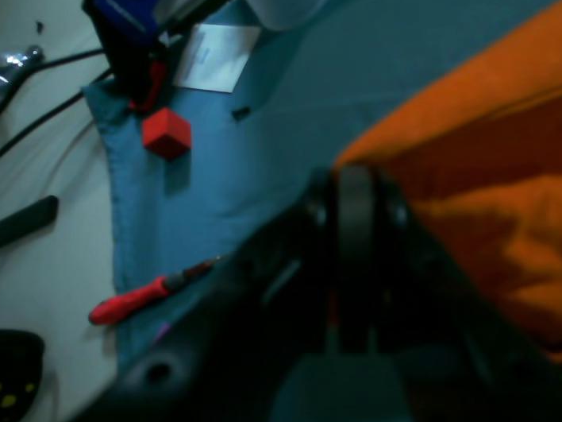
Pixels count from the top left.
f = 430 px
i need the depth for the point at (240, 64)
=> The point at (240, 64) sits about 414 mm away.
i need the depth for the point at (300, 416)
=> The point at (300, 416) sits about 257 mm away.
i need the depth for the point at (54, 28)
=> The point at (54, 28) sits about 669 mm away.
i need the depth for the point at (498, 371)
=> The point at (498, 371) sits about 58 mm away.
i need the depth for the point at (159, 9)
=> The point at (159, 9) sits about 487 mm away.
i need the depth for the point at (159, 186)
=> The point at (159, 186) sits about 420 mm away.
